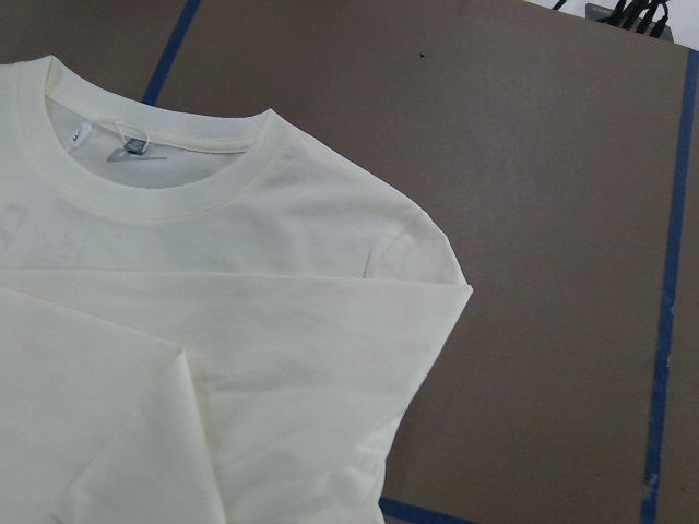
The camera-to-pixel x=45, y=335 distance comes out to 13in.
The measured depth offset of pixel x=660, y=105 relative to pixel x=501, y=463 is 3in.
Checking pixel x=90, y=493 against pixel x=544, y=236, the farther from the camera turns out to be pixel x=544, y=236.
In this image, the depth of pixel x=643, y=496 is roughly 13in.
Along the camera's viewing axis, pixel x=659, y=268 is 14in out.
